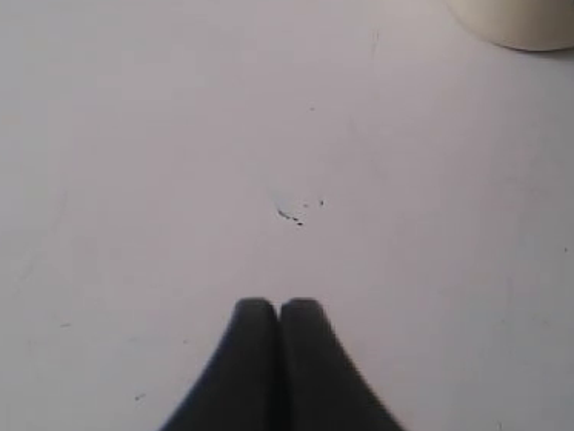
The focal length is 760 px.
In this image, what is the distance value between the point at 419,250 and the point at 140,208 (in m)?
0.123

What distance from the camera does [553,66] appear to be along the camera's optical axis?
1.349 ft

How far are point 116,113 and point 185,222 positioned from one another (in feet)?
0.309

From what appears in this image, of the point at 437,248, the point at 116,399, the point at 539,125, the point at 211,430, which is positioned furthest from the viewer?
the point at 539,125

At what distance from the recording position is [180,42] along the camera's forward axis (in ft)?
1.445

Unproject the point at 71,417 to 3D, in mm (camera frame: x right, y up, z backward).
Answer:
(-73, -68, -264)

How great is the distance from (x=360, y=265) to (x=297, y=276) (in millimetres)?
26

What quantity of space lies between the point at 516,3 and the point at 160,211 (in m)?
0.212

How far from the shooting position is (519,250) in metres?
0.315

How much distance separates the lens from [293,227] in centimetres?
32.7

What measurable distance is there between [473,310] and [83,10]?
12.41 inches

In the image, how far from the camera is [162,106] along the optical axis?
39.3 centimetres

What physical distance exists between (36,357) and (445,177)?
0.624ft

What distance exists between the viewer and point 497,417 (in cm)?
26.1

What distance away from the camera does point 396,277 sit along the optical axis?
0.305 metres

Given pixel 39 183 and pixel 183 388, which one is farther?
pixel 39 183

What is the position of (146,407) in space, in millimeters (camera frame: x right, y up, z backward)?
(-48, -65, -266)

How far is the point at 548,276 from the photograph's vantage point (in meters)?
0.305

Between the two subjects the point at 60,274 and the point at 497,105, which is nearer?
the point at 60,274

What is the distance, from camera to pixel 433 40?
0.434 m

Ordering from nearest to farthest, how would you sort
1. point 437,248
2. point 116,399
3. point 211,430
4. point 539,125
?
point 211,430 < point 116,399 < point 437,248 < point 539,125

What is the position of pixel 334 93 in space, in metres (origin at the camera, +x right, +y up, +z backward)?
(0.025, 0.065, -0.398)

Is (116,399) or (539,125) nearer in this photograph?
(116,399)
